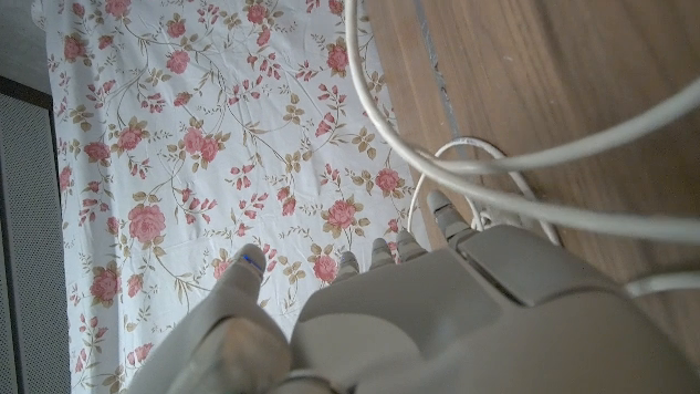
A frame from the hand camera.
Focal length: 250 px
| camera-to-point at column 284, row 125 distance | 568 mm |
| camera-to-point at column 344, row 28 distance | 590 mm |
| camera-to-point at column 602, row 262 distance | 129 mm |
| camera-to-point at column 430, row 237 distance | 493 mm |
